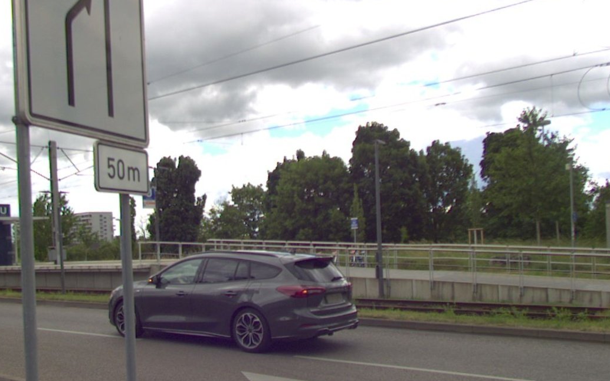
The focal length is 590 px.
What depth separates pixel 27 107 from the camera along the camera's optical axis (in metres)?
3.11

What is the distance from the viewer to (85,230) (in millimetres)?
48657

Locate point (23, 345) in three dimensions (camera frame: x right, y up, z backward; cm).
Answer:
(-460, -247, -902)

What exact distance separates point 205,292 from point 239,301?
63 cm

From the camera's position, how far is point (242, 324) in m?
8.32

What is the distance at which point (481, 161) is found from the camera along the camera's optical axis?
145ft

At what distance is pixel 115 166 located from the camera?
13.1 feet

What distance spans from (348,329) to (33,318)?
28.1 ft

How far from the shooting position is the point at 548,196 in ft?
103

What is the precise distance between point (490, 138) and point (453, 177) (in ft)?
13.7

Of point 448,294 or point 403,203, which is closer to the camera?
point 448,294

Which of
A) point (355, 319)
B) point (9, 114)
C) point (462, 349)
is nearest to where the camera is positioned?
point (9, 114)

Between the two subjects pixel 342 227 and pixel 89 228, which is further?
pixel 89 228

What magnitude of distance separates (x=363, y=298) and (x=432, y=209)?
3952 centimetres

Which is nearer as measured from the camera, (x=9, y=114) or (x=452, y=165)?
(x=9, y=114)

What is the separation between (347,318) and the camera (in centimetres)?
759

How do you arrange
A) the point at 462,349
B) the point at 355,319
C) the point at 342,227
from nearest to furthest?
the point at 355,319
the point at 462,349
the point at 342,227

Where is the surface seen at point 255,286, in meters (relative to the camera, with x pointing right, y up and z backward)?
(-0.71, -1.33, -8.32)

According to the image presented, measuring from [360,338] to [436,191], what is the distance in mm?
40877

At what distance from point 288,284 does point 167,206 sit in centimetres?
5020

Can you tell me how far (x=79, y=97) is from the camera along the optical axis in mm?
3653

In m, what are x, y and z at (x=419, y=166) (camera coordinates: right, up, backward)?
(8.31, 1.63, -45.15)

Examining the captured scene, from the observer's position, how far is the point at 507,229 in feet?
136
